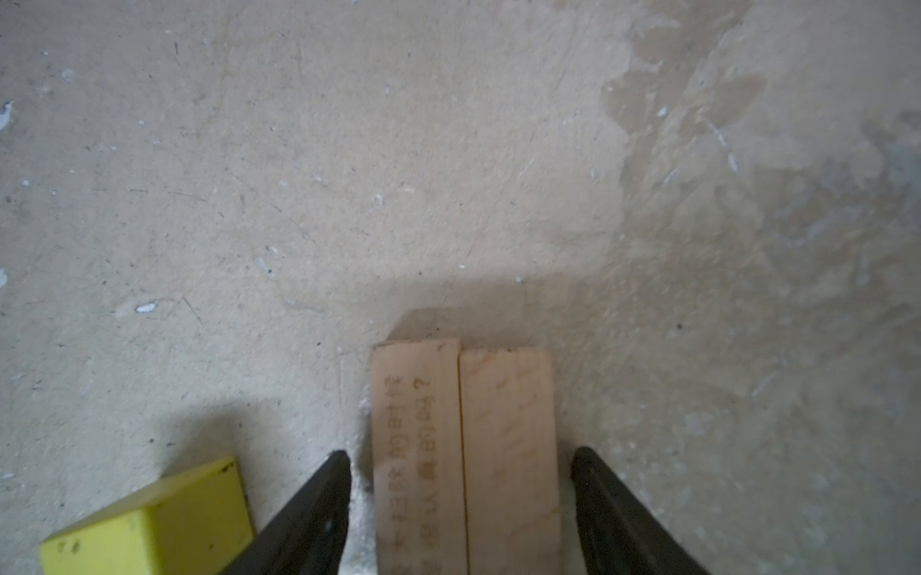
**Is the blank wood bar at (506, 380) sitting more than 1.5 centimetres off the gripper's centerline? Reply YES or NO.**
YES

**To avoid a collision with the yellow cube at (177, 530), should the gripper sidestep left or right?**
Right

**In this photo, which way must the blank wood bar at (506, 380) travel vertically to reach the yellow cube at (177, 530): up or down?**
Down

